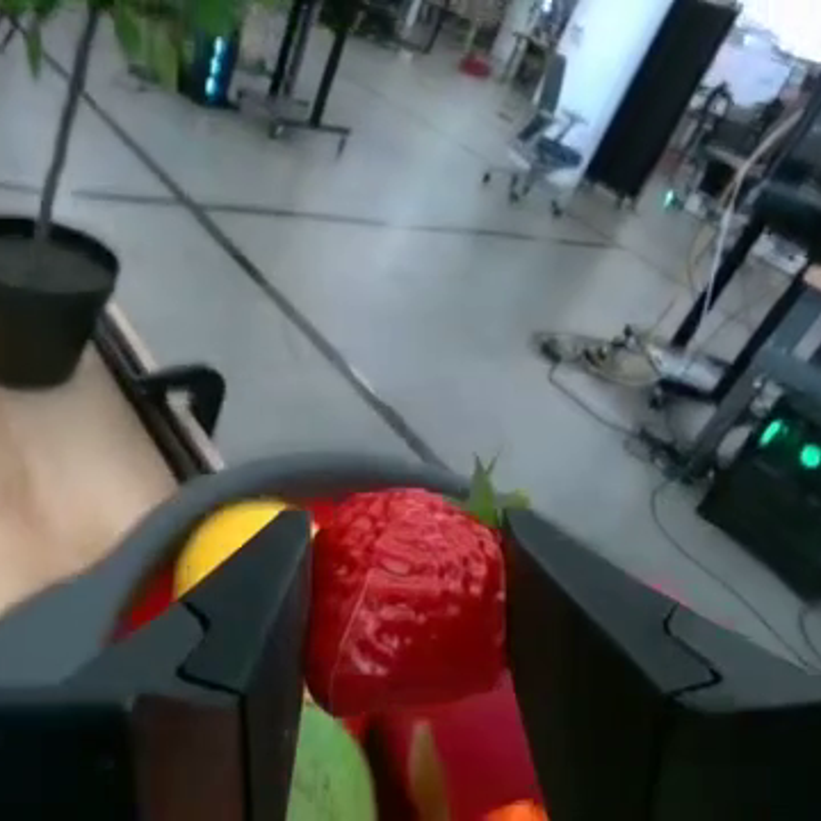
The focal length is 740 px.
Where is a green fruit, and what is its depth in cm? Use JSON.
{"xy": [340, 762], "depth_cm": 14.4}
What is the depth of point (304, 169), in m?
4.34
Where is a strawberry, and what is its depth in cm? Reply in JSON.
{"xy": [407, 619], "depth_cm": 9.2}
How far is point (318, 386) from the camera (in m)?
2.41
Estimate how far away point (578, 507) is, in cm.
233.6
